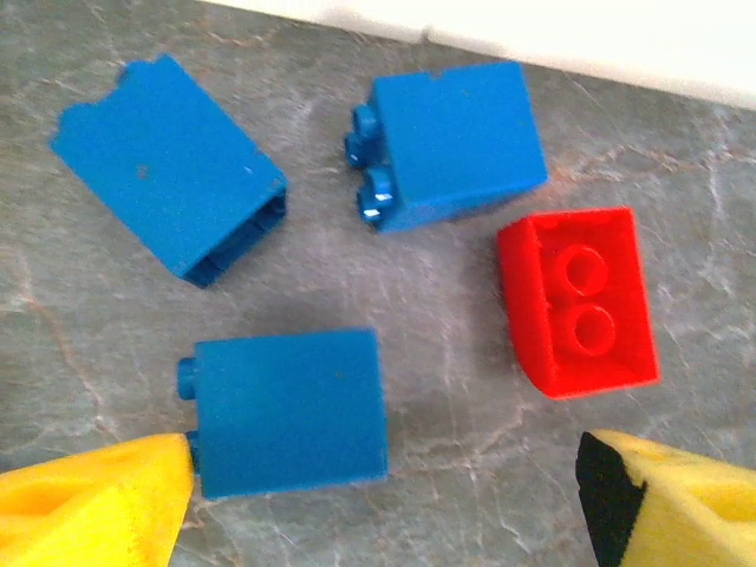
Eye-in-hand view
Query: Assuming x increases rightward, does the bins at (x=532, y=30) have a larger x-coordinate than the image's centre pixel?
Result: yes
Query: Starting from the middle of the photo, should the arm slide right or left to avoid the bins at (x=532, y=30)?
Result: left
